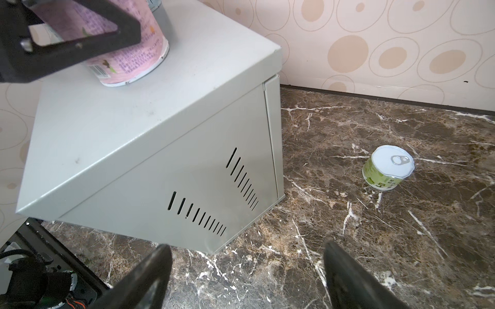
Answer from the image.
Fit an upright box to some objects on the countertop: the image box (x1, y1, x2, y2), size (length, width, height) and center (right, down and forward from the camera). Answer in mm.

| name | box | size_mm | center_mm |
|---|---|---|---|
| green tin can | [362, 145, 415, 191] | [83, 71, 61] | [306, 32, 390] |

